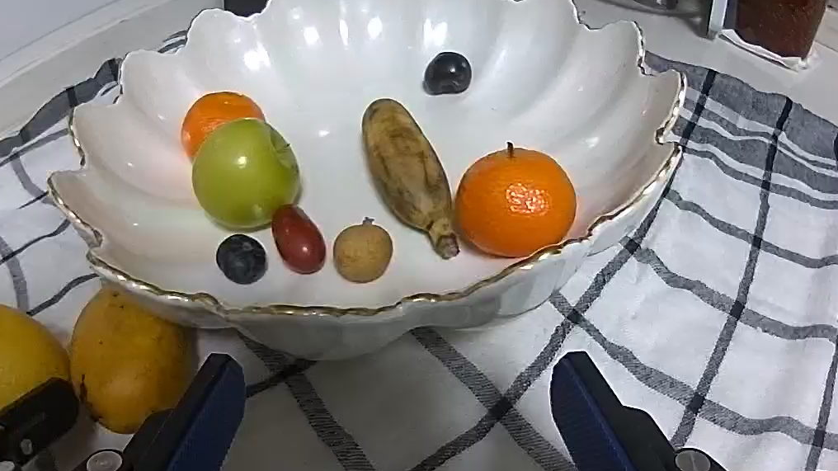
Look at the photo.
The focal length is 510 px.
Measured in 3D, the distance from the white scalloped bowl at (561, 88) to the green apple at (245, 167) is 18 cm.
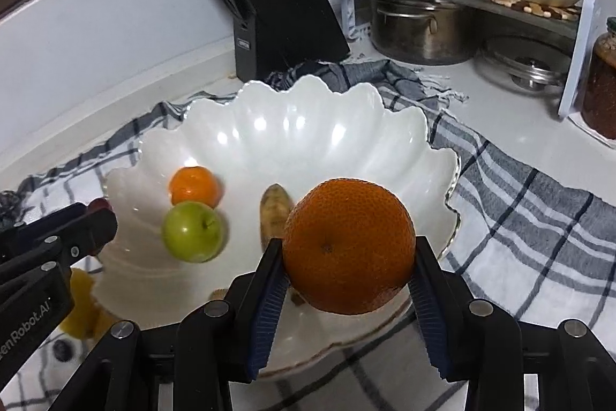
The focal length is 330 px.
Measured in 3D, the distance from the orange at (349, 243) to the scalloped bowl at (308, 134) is 24 cm.
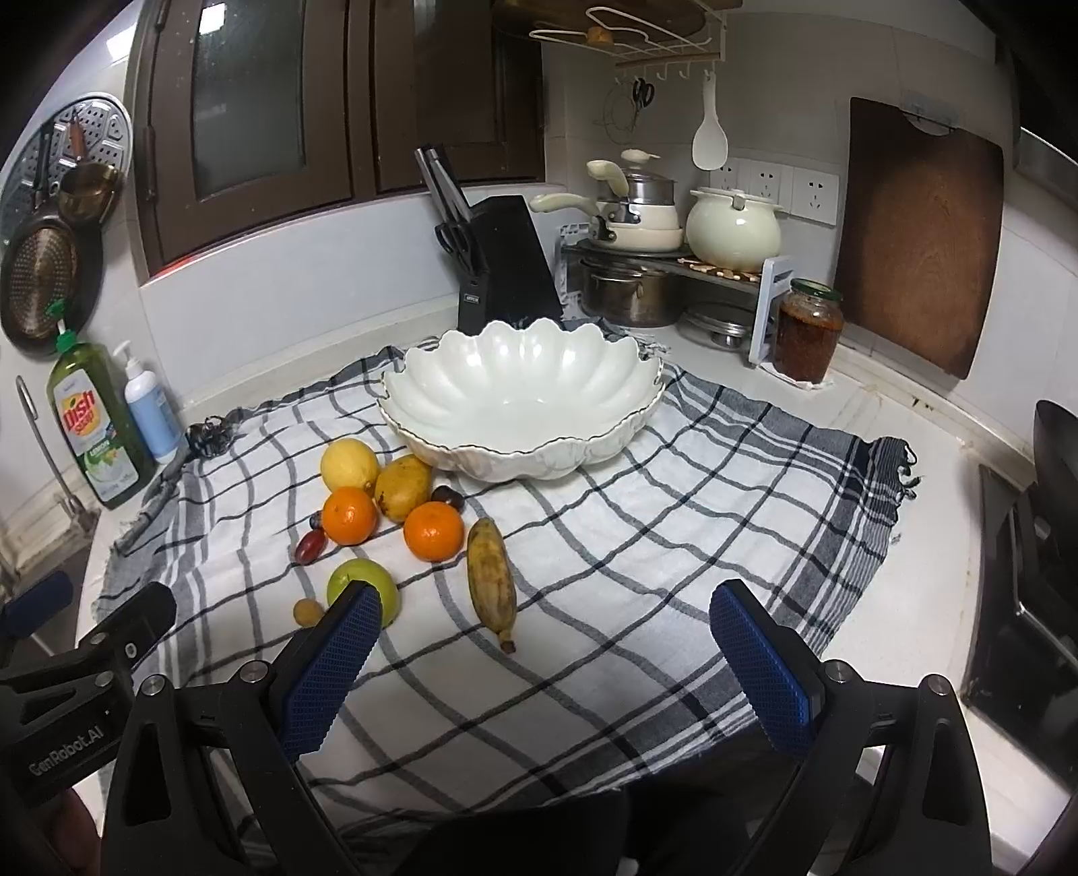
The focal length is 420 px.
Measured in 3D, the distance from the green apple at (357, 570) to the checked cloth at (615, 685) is 18 cm.
